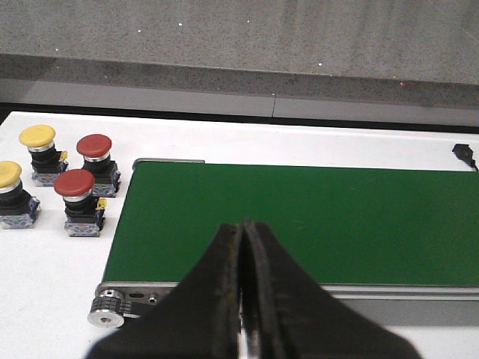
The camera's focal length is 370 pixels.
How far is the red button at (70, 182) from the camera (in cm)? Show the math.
Real size ~ 3.8 cm
Edges: (54, 182), (93, 182)
Size in the image = 93 - 54 = 39 px
Depth = focal length * real size / size in the image = 370 * 3.8 / 39 = 36.1 cm
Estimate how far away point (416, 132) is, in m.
0.615
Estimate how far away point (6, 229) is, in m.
0.412
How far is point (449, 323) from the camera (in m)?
0.365
